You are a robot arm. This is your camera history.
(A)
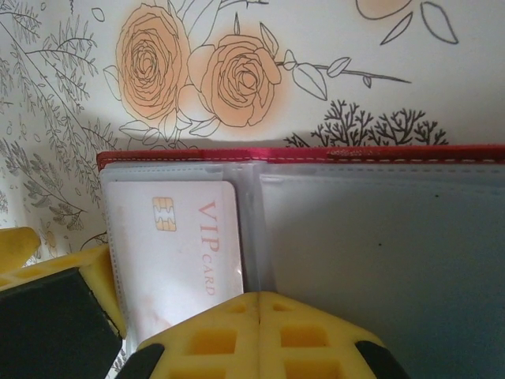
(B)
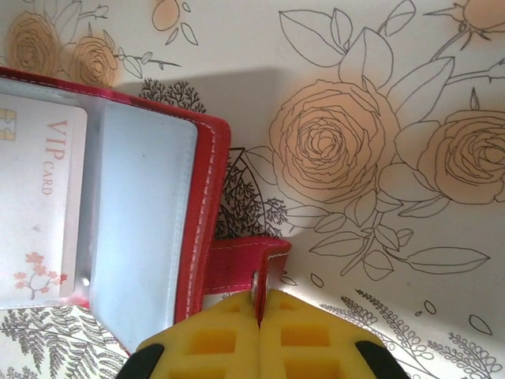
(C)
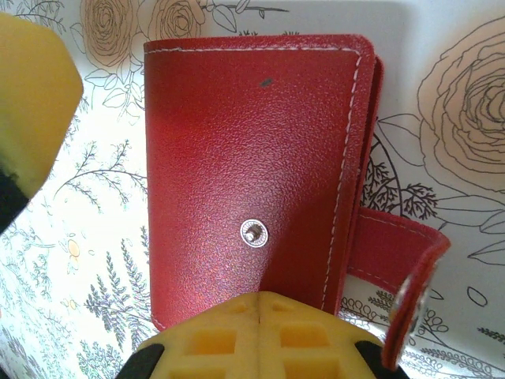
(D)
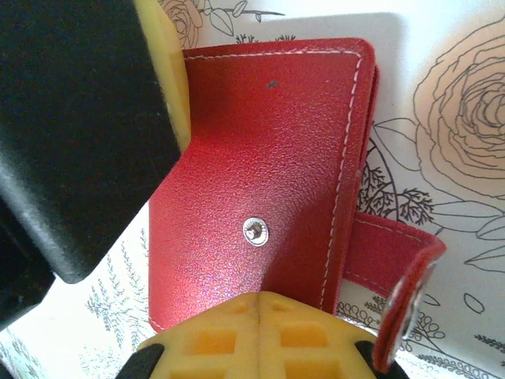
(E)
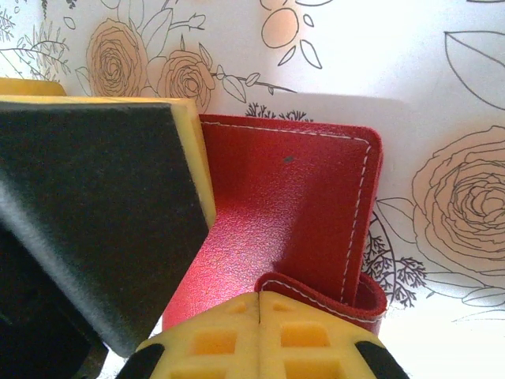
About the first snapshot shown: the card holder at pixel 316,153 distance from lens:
8 centimetres
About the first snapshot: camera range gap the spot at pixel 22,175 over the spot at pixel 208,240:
10 centimetres
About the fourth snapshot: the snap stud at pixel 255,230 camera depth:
9 centimetres
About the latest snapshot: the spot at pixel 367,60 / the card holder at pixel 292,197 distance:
4 centimetres
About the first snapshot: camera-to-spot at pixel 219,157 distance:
10 centimetres
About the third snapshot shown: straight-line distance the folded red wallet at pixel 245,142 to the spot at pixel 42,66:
5 centimetres
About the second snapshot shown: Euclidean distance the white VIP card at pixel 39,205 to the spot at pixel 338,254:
10 centimetres
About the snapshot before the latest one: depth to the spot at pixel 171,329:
7 centimetres
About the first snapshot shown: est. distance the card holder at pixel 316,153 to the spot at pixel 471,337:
5 centimetres
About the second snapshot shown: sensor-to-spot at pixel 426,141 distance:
9 centimetres
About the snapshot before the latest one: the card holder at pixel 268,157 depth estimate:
8 centimetres
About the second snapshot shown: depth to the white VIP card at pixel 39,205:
11 centimetres
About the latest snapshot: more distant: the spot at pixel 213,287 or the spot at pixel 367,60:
the spot at pixel 213,287
